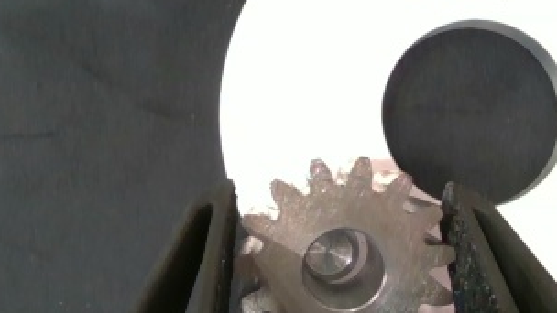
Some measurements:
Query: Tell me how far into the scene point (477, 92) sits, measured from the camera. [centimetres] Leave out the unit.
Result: 16.4
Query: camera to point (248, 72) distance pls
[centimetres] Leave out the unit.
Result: 15.7
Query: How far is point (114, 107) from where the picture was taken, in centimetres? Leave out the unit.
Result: 16.7
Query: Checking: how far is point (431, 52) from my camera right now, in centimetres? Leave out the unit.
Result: 16.5
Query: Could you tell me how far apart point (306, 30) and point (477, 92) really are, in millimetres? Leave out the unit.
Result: 50
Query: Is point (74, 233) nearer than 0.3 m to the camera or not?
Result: Yes
